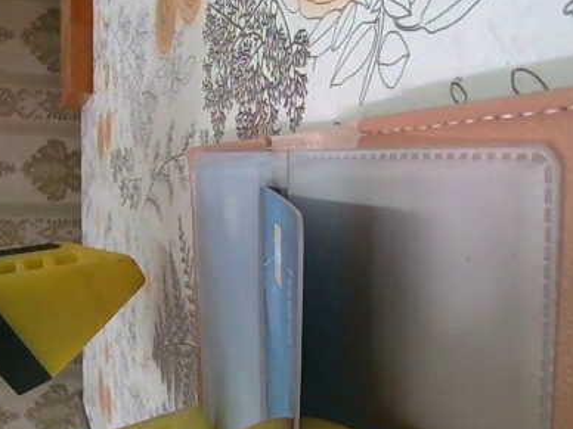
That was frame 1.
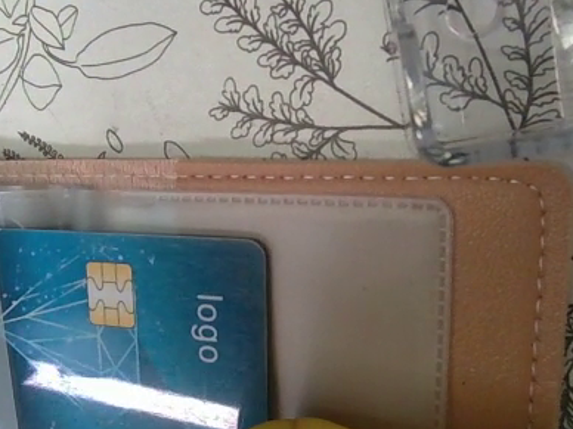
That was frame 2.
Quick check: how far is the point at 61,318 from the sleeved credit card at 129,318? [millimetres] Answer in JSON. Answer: {"estimate_mm": 14}
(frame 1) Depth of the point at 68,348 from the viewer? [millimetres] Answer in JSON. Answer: {"estimate_mm": 247}
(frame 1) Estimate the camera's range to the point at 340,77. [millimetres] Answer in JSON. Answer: {"estimate_mm": 117}
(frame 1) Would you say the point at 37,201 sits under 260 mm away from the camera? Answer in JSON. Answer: {"estimate": false}
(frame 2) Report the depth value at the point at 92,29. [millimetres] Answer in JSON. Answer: {"estimate_mm": 101}
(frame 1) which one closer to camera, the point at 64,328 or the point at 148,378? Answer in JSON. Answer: {"estimate": "point at 64,328"}
